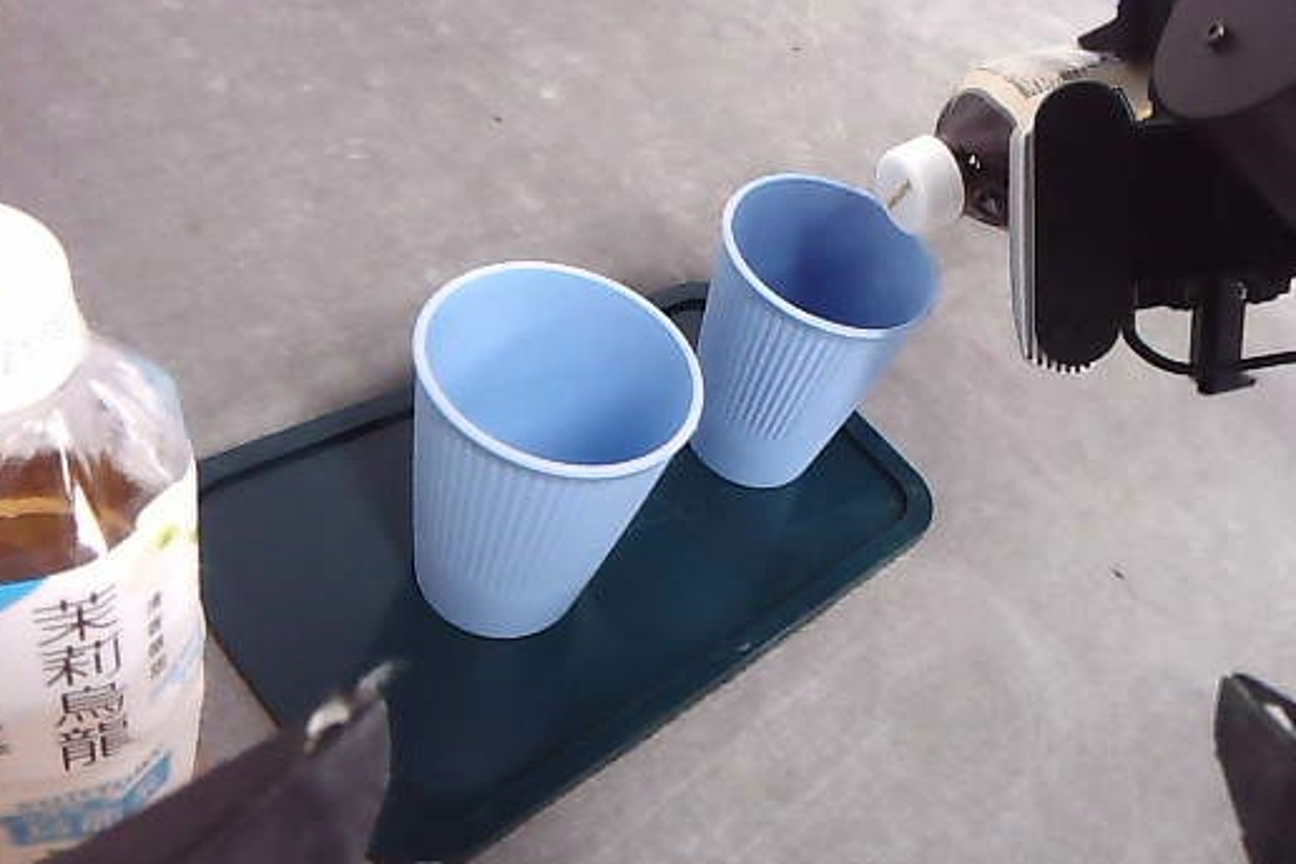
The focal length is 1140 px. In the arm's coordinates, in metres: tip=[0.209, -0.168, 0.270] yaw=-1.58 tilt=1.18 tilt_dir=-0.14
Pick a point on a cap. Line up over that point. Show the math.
Cap: pixel (918, 187)
Where the gripper would land: below the picture
Error right in the picture ≈ 0.064 m
Error up in the picture ≈ 0.266 m
Picture right, in the arm's axes = (cos(yaw), sin(yaw)) = (cos(-1.58), sin(-1.58)) = (-0.009, -1.000)
Picture up, in the arm's axes = (-sin(yaw), cos(yaw)) = (1.000, -0.009)
Move = error right · picture right + error up · picture up = 0.064 · (-0.009, -1.000) + 0.266 · (1.000, -0.009) = (0.265, -0.066) m
New position = tip + move = (0.209, -0.168) + (0.265, -0.066) = (0.474, -0.234) m
Distance to move = √(0.265² + (-0.066)²) = 0.273 m
Lined up before the move (within 0.02 m)? 0.273 ≥ 0.02, so no
